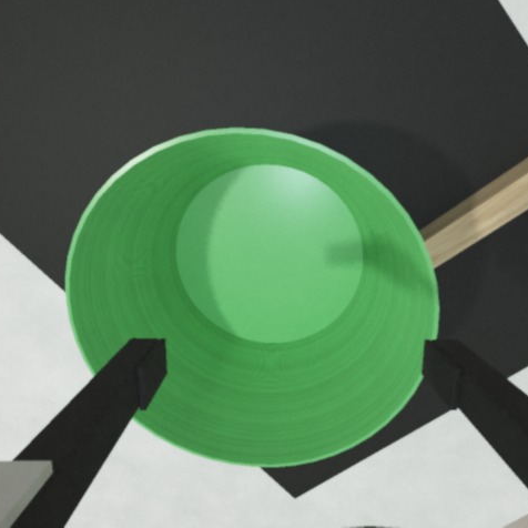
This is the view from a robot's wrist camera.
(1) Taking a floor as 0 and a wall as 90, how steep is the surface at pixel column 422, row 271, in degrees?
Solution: 84
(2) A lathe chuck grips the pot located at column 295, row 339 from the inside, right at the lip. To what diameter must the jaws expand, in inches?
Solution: 7.9
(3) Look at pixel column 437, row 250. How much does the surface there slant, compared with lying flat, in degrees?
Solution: 0
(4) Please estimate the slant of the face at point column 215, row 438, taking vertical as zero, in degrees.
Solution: 6
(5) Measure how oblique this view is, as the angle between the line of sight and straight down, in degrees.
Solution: 21
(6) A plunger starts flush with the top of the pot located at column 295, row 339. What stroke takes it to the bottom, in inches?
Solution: 4.2
